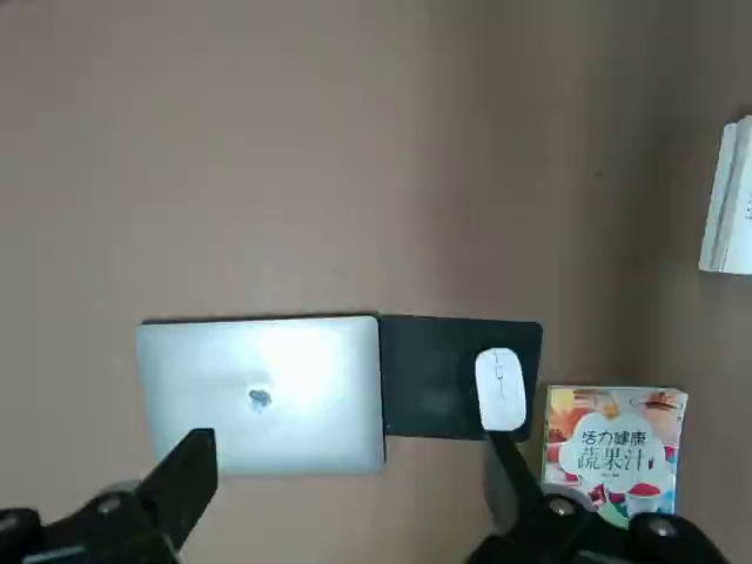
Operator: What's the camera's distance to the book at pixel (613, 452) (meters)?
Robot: Roughly 0.589 m
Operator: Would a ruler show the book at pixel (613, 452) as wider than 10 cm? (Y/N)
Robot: Y
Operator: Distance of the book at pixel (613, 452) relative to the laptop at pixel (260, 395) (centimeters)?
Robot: Roughly 46.4 cm
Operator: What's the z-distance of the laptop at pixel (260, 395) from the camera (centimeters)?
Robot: Roughly 57.9 cm
